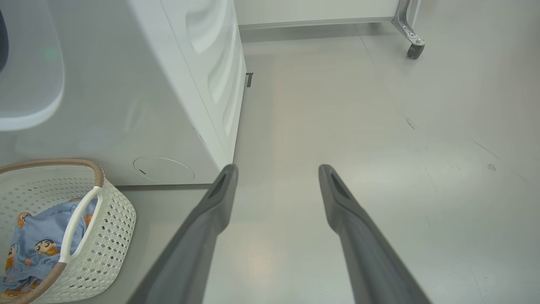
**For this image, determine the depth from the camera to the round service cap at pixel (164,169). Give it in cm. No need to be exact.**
About 38 cm.

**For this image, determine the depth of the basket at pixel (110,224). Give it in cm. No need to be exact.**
About 34 cm.

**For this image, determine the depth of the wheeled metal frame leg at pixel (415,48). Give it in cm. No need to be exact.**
About 68 cm.

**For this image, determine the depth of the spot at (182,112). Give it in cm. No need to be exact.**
About 27 cm.

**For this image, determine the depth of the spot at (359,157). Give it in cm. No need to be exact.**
About 48 cm.

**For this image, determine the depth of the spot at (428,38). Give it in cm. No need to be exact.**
About 79 cm.

